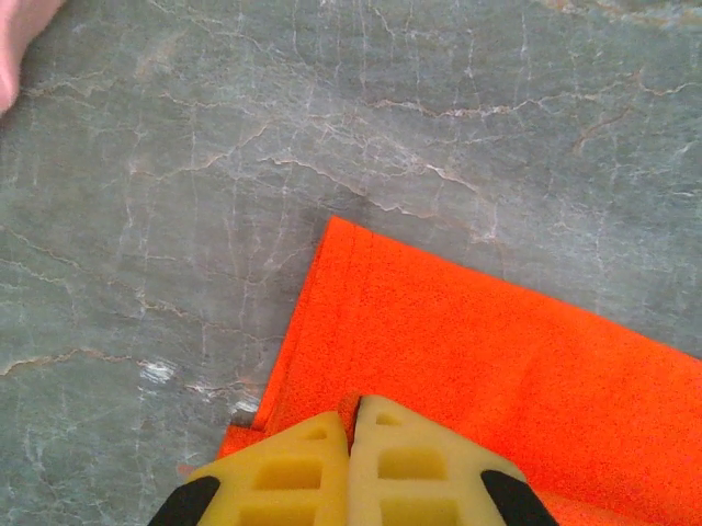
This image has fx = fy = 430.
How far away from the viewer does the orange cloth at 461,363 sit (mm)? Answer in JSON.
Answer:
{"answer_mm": 180}
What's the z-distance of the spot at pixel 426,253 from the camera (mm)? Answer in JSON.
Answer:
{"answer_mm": 182}
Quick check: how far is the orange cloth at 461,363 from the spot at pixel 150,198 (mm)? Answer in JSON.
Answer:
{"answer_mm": 148}
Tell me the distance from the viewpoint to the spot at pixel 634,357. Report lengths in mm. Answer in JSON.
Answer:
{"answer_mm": 186}
